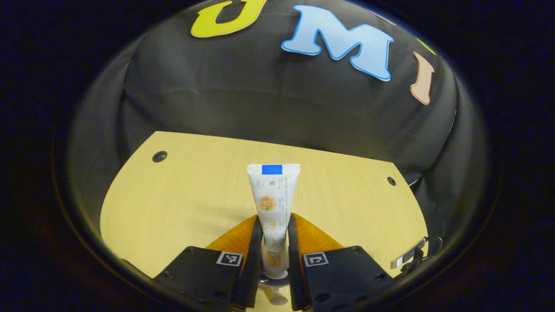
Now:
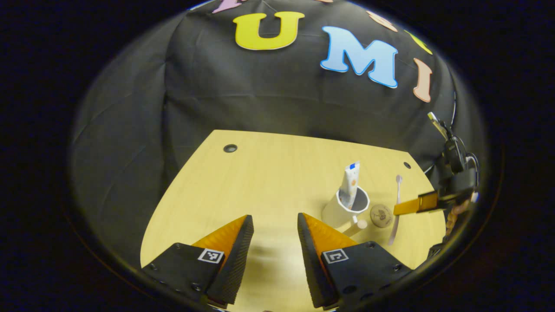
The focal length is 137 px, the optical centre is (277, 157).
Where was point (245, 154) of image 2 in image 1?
[172, 164]
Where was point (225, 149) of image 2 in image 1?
[155, 157]
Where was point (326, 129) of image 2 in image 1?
[284, 132]
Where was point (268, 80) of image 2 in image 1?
[213, 70]
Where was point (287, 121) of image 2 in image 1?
[234, 120]
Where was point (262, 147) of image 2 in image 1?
[193, 158]
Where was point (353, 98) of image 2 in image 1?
[326, 91]
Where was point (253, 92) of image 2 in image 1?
[197, 85]
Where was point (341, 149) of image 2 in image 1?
[301, 161]
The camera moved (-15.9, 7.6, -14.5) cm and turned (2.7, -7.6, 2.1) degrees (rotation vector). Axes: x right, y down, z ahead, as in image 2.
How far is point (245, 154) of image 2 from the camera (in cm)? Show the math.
Match in image 1: (172, 164)
Lens distortion: too large to triangulate
Depth ≈ 52.4 cm
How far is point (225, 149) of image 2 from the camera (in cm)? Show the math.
Match in image 1: (155, 157)
Lens distortion: too large to triangulate
Depth ≈ 55.0 cm
